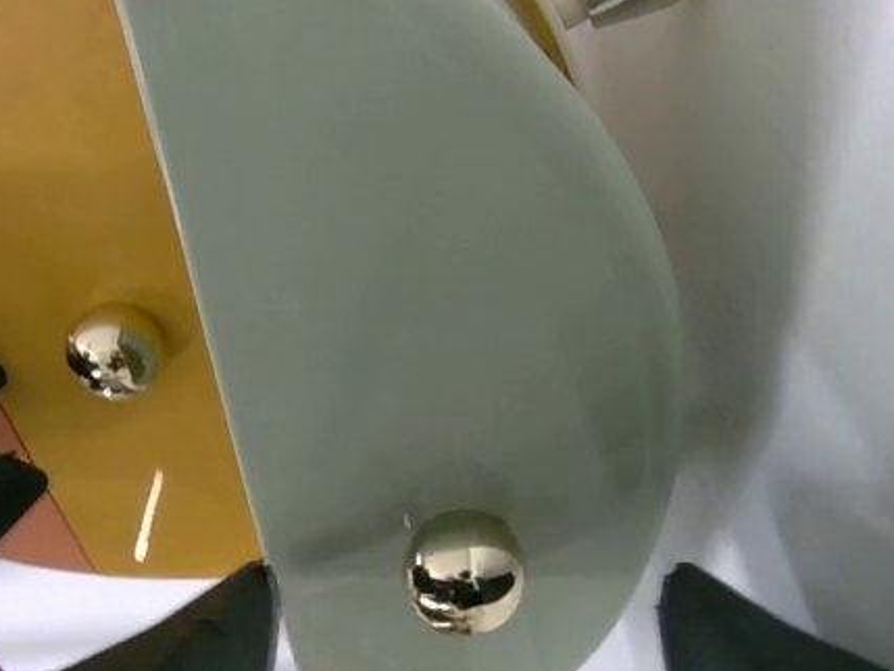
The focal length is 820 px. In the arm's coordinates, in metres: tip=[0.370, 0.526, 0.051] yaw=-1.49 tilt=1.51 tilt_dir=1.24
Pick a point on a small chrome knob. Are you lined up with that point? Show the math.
Small chrome knob: pixel (465, 559)
Spot straight below the gripper: (468, 579)
Offset right in the picture ~ 0.001 m
Offset up in the picture ~ 0.005 m
Picture right, in the arm's axes = (cos(yaw), sin(yaw)) = (cos(-1.49), sin(-1.49)) = (0.081, -0.997)
Picture up, in the arm's axes = (-sin(yaw), cos(yaw)) = (0.997, 0.081)
Move = offset right * picture right + offset up * picture up = 0.001 * (0.081, -0.997) + 0.005 * (0.997, 0.081) = (0.005, -0.001) m
Target = tip + move = (0.370, 0.526) + (0.005, -0.001) = (0.375, 0.525) m
Length of the move = sqrt(0.005**2 + (-0.001)**2) = 0.005 m
Lined up (within 0.02 m)? 0.005 < 0.02, so yes
